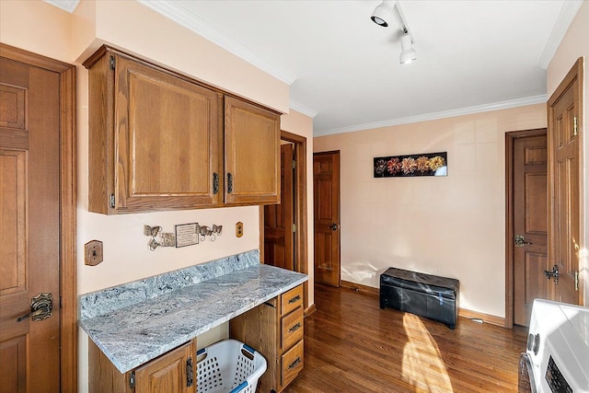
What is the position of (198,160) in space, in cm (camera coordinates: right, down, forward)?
(-57, -21, 160)

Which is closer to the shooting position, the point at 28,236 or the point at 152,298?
the point at 28,236

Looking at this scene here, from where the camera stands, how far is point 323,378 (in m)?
2.08

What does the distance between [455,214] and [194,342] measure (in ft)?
9.94

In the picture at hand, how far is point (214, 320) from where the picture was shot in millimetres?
1377

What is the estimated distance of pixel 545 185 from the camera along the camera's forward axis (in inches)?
106

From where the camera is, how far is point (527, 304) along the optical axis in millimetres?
2807

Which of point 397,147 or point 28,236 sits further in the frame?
point 397,147

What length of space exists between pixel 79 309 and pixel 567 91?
2.93 m

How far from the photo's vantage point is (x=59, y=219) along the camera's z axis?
133 centimetres

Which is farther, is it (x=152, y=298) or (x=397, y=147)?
(x=397, y=147)

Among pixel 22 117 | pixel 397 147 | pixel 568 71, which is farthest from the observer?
pixel 397 147

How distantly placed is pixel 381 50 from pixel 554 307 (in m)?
1.65

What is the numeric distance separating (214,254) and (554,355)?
6.16 ft

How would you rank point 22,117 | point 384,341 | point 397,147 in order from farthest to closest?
point 397,147 > point 384,341 > point 22,117

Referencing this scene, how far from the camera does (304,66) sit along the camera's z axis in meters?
2.05

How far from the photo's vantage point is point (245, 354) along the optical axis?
192cm

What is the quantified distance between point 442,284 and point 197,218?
105 inches

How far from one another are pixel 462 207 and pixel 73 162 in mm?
3523

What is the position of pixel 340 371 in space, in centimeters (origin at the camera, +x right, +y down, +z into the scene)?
(37, 141, 216)

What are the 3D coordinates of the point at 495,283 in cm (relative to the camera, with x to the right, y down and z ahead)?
(218, 95, 292)

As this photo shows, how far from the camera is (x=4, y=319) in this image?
1.18 meters

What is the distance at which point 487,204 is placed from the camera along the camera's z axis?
2.95 m
